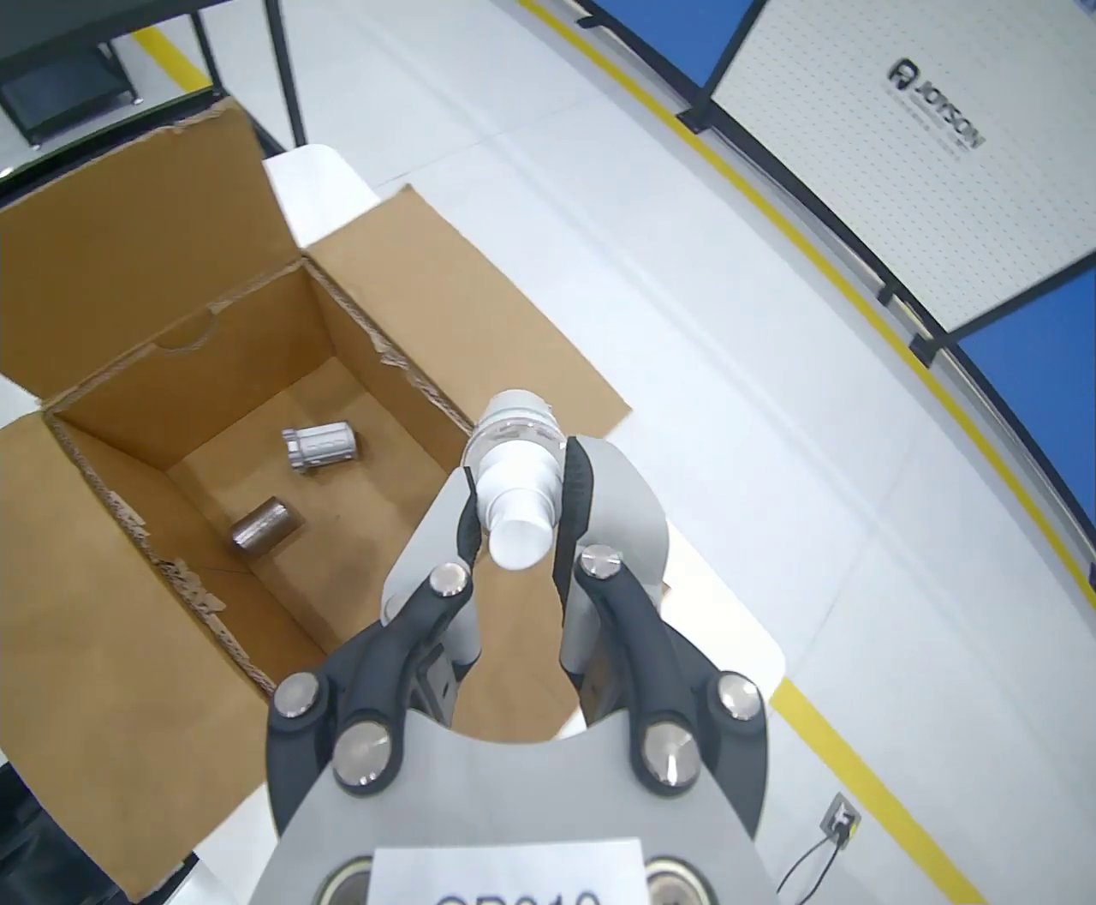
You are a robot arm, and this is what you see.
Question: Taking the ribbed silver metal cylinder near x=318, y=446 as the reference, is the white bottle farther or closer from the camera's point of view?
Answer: closer

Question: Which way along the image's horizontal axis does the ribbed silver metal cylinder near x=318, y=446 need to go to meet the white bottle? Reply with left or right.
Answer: right

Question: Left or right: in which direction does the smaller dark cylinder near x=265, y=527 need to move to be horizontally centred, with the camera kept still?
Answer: right

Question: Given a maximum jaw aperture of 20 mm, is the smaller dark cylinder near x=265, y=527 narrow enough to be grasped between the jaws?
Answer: No

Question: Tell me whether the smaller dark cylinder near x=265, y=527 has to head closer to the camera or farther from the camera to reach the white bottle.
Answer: closer

